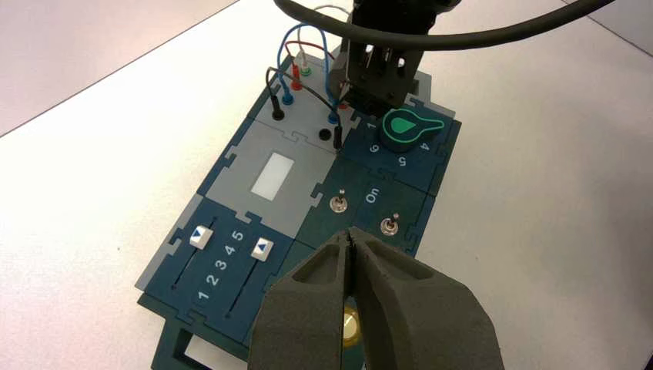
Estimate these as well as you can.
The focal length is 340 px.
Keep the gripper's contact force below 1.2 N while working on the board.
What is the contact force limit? 1.2 N
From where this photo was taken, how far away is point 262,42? Somewhere near 20.5 inches.
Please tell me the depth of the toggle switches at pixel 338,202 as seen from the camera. That's 13.0 inches.
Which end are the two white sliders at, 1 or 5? Both white sliders are at the end near the 5.
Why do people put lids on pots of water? A lid traps heat and steam, so the water boils faster.
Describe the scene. A board made of interlocking dark and grey panels sits on a pale surface, with various controls and coloured cables on it. Dark gripper fingers reach in from the bottom, and another black device with a thick cable is at the top.
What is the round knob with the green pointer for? It is turned by hand to select one of the numbered settings.
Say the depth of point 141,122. I'd estimate 18.1 inches.
